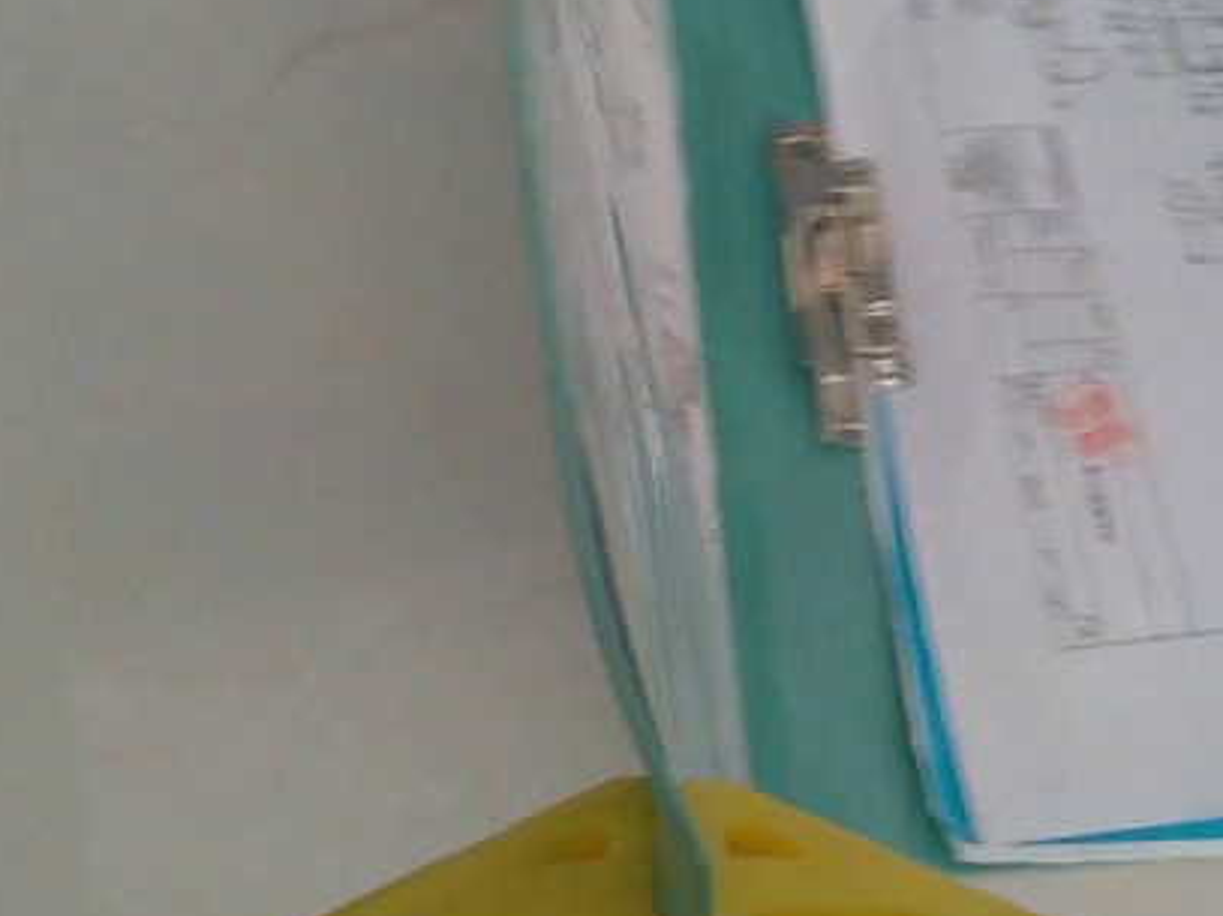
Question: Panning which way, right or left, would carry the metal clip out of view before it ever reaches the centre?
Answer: Left.

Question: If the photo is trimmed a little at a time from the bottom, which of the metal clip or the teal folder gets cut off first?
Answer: The teal folder.

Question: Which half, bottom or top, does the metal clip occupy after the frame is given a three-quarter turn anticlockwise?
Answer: Bottom.

